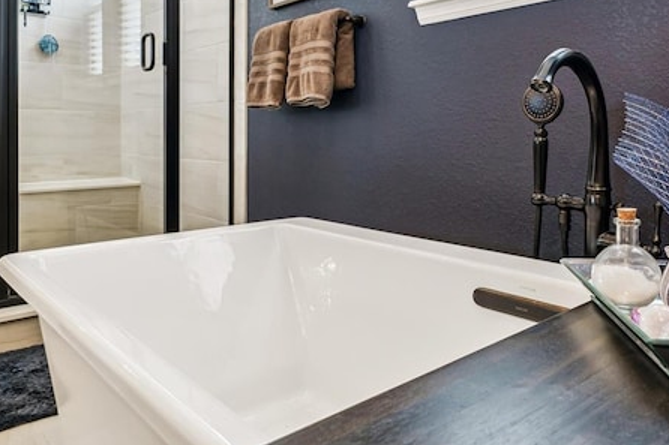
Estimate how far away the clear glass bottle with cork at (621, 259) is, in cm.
79.2
